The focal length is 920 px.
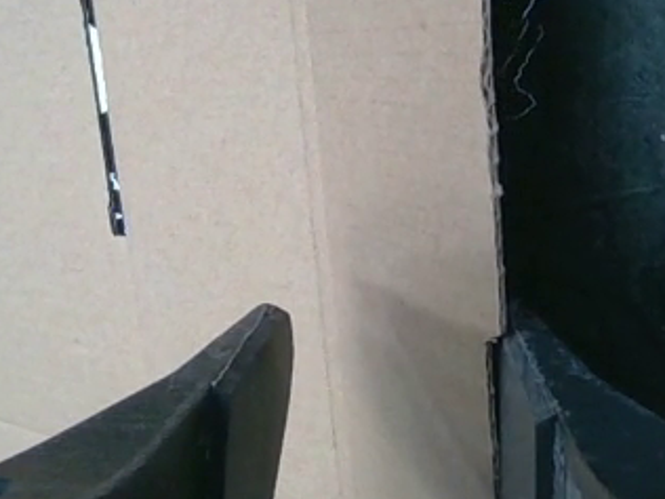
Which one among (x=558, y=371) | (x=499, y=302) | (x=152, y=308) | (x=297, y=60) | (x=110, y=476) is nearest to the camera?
(x=110, y=476)

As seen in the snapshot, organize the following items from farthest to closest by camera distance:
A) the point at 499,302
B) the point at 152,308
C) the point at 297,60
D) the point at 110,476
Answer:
the point at 152,308 > the point at 297,60 > the point at 499,302 > the point at 110,476

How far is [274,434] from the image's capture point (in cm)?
13.4

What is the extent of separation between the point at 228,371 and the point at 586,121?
71mm

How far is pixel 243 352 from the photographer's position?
0.392 feet

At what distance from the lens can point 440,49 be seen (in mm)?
144

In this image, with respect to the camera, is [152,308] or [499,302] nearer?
[499,302]

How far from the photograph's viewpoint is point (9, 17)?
0.226 meters

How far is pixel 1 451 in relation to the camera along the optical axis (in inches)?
10.92

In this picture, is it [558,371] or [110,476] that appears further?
[558,371]

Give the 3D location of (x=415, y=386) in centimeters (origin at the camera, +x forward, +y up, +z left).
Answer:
(16.7, -2.5, -1.6)

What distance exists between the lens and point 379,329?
170 mm

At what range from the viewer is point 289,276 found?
0.186m

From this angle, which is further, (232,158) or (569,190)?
(232,158)

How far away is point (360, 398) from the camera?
0.588 ft

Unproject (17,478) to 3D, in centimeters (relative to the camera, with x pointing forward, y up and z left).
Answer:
(8.0, -1.9, 2.6)

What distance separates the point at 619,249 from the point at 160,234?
106mm

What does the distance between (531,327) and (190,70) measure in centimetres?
9.8

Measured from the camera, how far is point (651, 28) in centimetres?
13.3

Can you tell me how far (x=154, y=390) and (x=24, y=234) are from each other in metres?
0.151

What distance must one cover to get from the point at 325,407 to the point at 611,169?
7.9cm

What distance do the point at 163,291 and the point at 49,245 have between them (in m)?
0.042

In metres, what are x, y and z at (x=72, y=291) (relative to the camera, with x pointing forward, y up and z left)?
(0.237, -0.010, 0.064)
